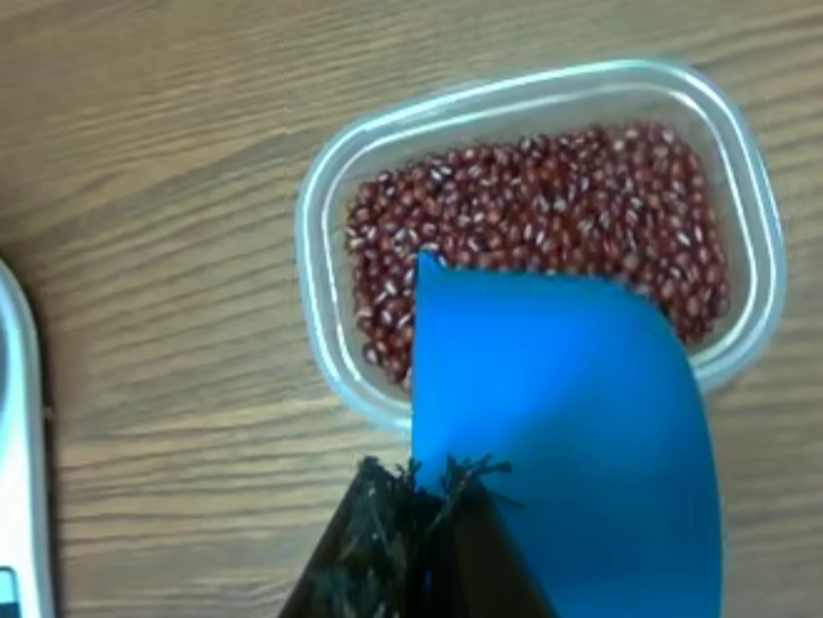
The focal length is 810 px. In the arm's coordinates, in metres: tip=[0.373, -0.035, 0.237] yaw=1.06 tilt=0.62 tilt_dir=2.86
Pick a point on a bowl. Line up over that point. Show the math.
Bowl: pixel (614, 93)
Where the gripper would land: (536, 403)
Error right in the image ≈ 0.032 m
Error up in the image ≈ 0.111 m
Image right, in the arm's axes = (cos(yaw), sin(yaw)) = (cos(1.06), sin(1.06)) = (0.489, 0.872)
Image up, in the arm's axes = (-sin(yaw), cos(yaw)) = (-0.872, 0.489)
Move = error right × image right + error up × image up = 0.032 × (0.489, 0.872) + 0.111 × (-0.872, 0.489) = (-0.081, 0.082) m
New position = tip + move = (0.373, -0.035) + (-0.081, 0.082) = (0.292, 0.047) m
Distance to move = √((-0.081)² + 0.082²) = 0.115 m
Already lined up (within 0.02 m)? 0.115 ≥ 0.02, so no
